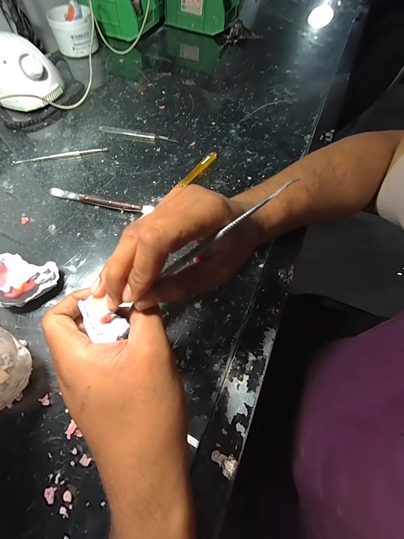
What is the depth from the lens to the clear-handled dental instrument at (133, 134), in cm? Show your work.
Opposite edges: (98, 128), (177, 142)
Actual span across the view ≈ 13.5 cm
Span in pixels = √((177 − 98)² + (142 − 128)²) = 80 px
Focal length ≈ 220 px
Depth = focal length × actual span ÷ span in pixels = 220 × 13.5 ÷ 80 = 37.1 cm
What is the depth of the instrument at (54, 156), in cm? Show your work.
Opposite edges: (12, 162), (108, 150)
Actual span across the view ≈ 15.2 cm
Span in pixels = √((108 − 12)² + (162 − 150)²) = 97 px
Depth = focal length × actual span ÷ span in pixels = 220 × 15.2 ÷ 97 = 34.5 cm
